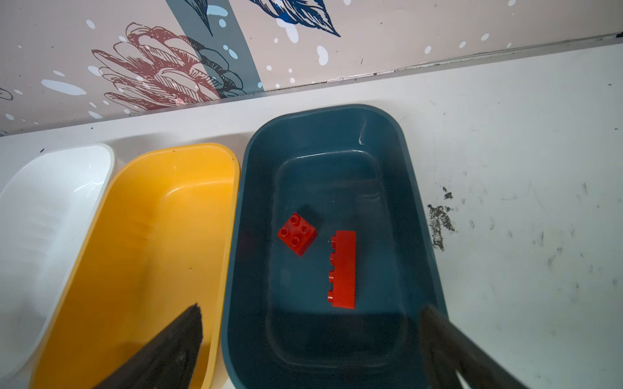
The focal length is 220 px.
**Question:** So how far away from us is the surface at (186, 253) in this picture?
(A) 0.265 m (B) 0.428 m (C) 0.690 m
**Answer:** A

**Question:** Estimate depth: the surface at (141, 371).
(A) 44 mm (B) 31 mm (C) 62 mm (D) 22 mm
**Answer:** C

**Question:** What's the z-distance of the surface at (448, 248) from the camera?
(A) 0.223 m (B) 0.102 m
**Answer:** A

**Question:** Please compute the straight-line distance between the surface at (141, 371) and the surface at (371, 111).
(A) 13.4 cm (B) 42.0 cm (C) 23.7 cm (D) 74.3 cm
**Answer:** C

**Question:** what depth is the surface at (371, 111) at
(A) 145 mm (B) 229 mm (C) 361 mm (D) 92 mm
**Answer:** B

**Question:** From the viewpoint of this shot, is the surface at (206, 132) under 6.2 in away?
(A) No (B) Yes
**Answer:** A

